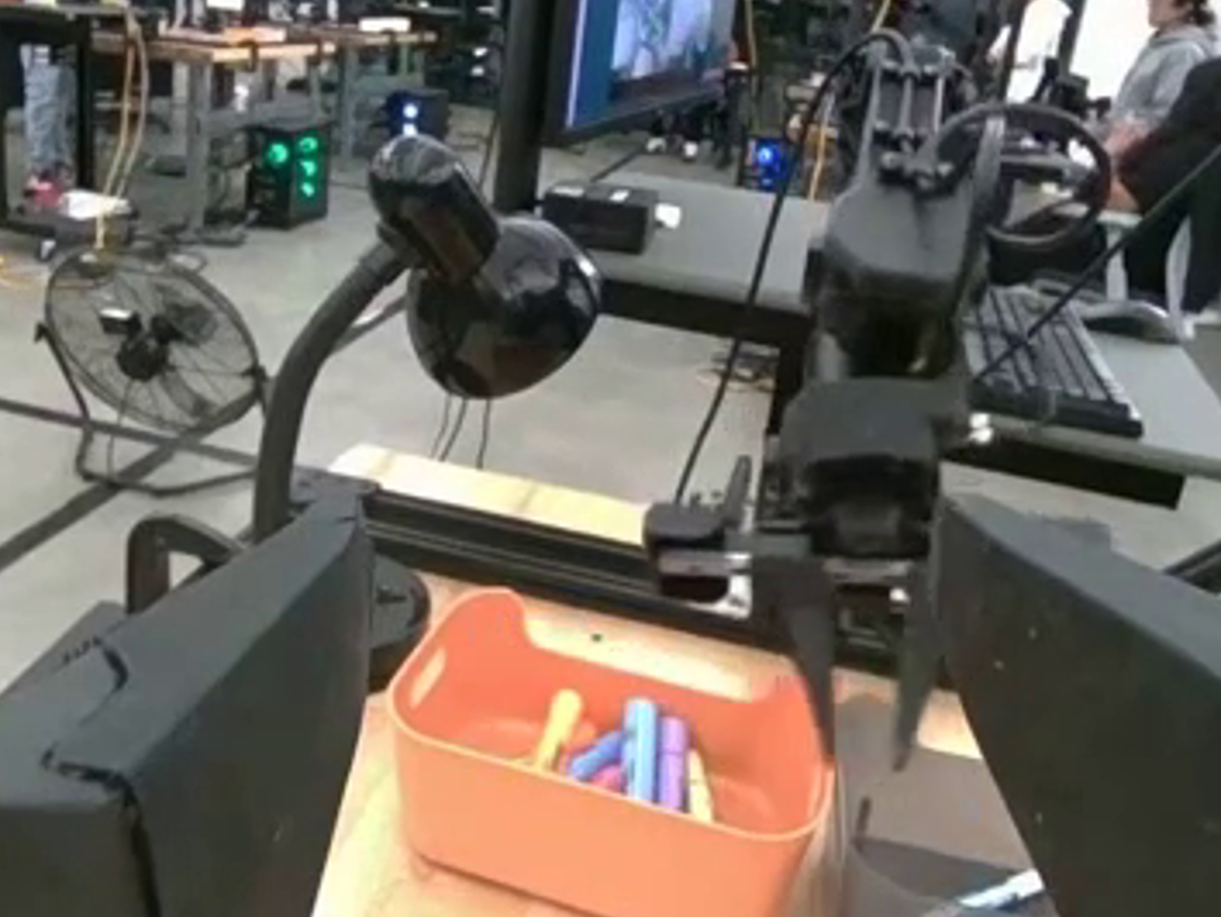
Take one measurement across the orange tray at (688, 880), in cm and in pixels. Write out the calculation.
True size ≈ 21.7 cm
Edge pixels: (388, 706), (811, 831)
Size in pixels = √((811 - 388)² + (831 - 706)²) = 441 px
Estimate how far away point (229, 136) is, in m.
5.346
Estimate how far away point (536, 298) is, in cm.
69.5
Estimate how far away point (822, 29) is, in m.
5.435
